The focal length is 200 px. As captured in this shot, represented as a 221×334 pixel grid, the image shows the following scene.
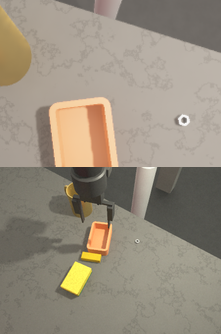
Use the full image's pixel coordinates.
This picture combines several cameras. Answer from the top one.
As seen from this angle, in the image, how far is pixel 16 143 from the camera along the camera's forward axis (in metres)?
0.237

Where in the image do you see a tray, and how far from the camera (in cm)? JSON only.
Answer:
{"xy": [84, 148], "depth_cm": 24.7}

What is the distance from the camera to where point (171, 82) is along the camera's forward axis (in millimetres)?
280

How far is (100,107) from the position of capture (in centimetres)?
25.8

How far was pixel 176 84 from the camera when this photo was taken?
11.03 inches

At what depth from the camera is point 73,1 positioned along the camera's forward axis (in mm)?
1222

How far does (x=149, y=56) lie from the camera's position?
0.281m

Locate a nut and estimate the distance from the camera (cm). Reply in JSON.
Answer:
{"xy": [186, 120], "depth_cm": 27.1}
